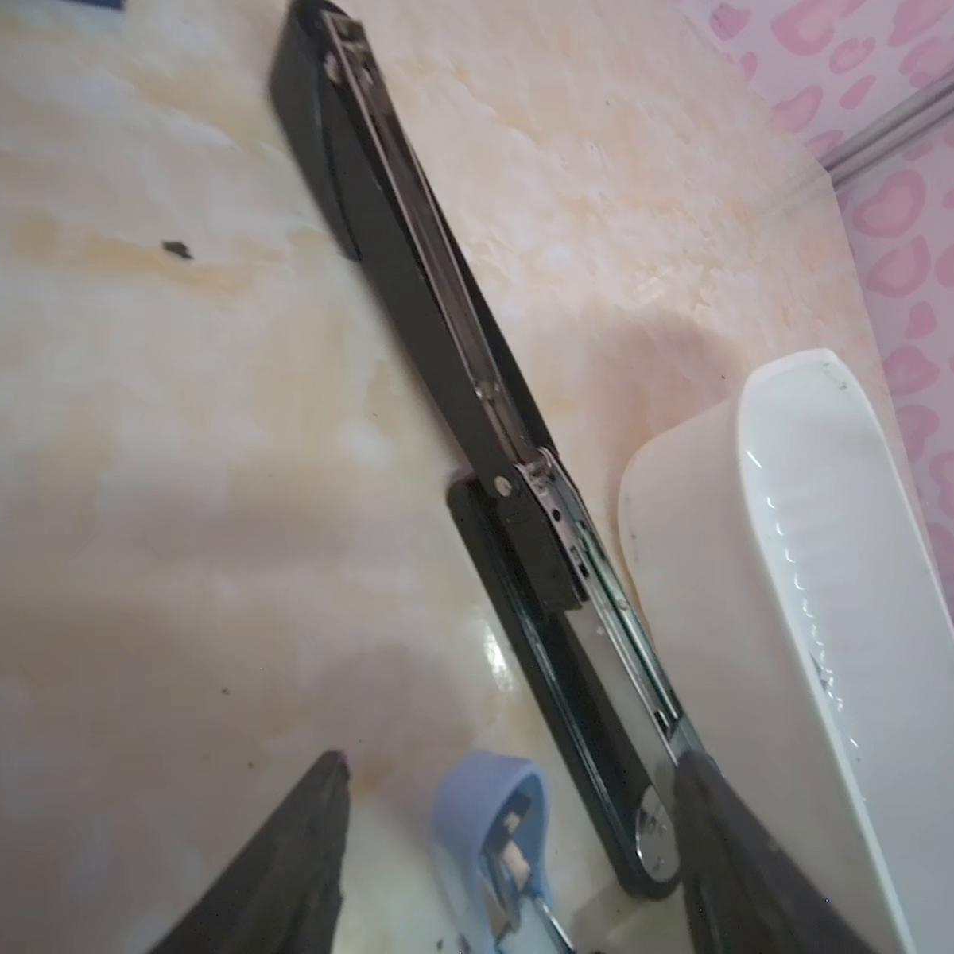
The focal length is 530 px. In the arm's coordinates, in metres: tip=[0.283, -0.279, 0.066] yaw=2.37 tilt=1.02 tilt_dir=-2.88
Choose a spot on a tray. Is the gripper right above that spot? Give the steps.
Tray: pixel (838, 579)
Going straight down, the gripper lands at: (352, 756)
Offset right in the picture ≈ 0.261 m
Offset up in the picture ≈ 0.067 m
Picture right, in the arm's axes = (cos(yaw), sin(yaw)) = (cos(2.37), sin(2.37)) = (-0.717, 0.697)
Picture up, in the arm's axes = (-sin(yaw), cos(yaw)) = (-0.697, -0.717)
Move = offset right × picture right + offset up × picture up = 0.261 × (-0.717, 0.697) + 0.067 × (-0.697, -0.717) = (-0.234, 0.134) m
Goal = tip + move = (0.283, -0.279) + (-0.234, 0.134) = (0.049, -0.145) m
Distance to move = √((-0.234)² + 0.134²) = 0.270 m
Lined up (within 0.02 m)? 0.270 ≥ 0.02, so no
